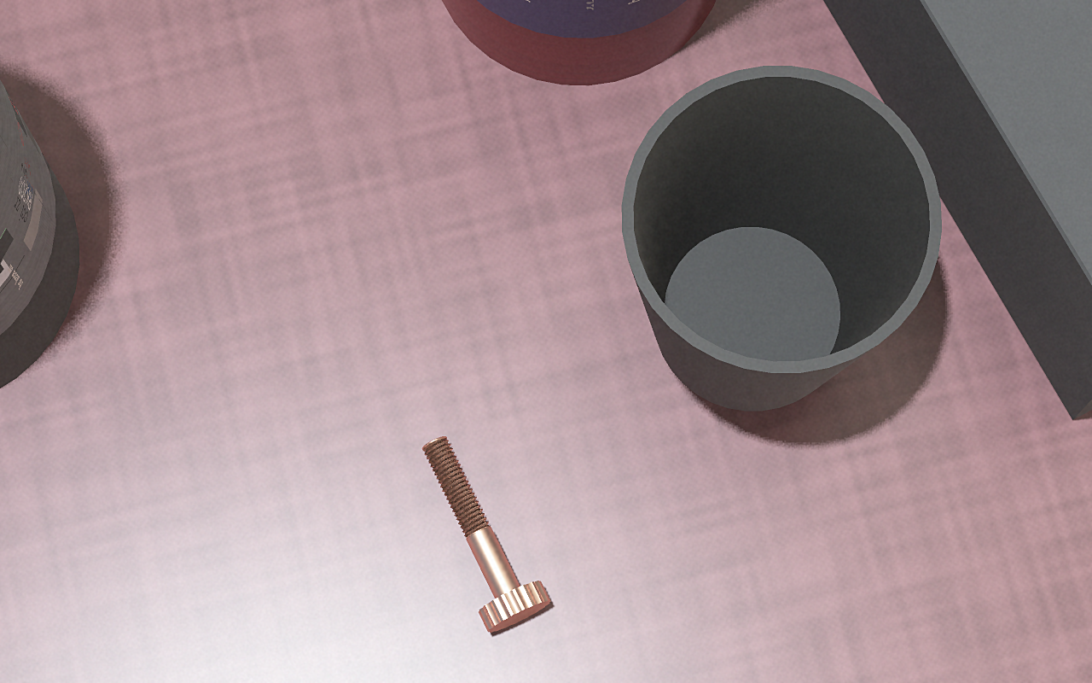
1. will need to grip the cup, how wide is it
Around 8.0 cm
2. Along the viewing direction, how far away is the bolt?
Around 74.0 cm
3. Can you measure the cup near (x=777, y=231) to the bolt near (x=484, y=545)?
Around 12.5 cm
